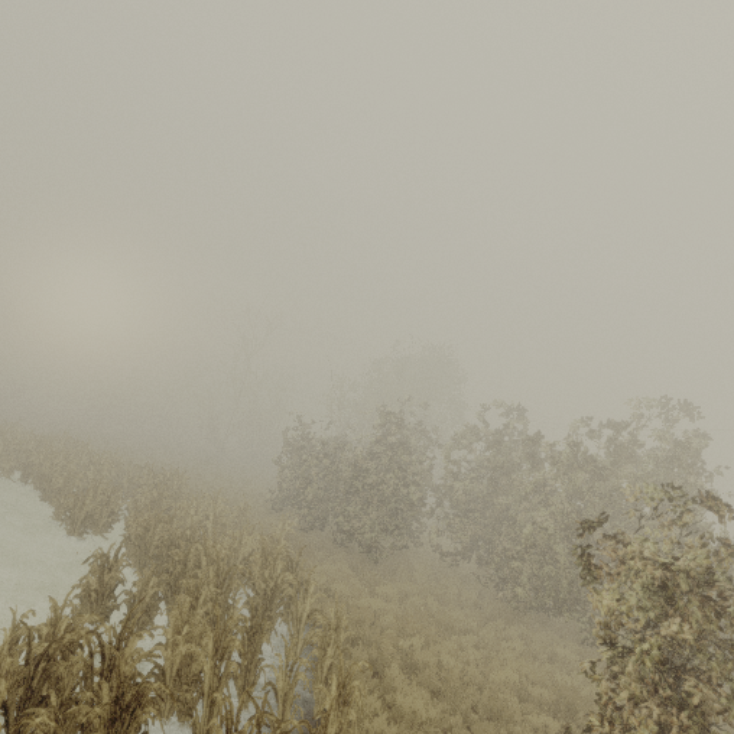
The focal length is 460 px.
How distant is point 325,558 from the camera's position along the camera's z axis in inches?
658

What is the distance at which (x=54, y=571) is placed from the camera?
41.3ft

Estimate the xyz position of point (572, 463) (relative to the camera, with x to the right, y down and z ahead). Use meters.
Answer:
(6.41, 2.98, 14.77)

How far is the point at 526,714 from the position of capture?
9.03 m

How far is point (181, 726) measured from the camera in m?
7.01

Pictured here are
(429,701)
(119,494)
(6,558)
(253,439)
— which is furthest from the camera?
(253,439)

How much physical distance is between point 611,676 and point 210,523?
11.5 meters

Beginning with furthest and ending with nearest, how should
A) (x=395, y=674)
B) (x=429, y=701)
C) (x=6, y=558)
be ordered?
(x=6, y=558)
(x=395, y=674)
(x=429, y=701)

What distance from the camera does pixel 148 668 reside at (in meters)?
8.70

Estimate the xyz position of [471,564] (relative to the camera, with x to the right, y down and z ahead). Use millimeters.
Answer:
(4389, 8272, 20086)

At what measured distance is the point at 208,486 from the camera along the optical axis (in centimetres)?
2587

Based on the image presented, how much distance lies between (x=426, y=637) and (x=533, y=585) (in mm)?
4023

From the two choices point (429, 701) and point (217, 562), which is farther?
point (217, 562)

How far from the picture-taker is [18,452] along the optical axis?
22.3m

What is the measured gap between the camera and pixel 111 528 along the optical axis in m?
15.4

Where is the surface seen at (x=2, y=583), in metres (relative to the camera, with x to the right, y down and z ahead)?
(-8.92, 5.27, 11.43)

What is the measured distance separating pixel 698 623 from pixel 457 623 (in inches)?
286

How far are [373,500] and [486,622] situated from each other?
5.30m

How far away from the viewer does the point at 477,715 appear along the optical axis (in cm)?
843

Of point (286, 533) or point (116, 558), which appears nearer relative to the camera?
point (116, 558)

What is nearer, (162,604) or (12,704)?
(12,704)

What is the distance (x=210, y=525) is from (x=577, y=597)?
423 inches
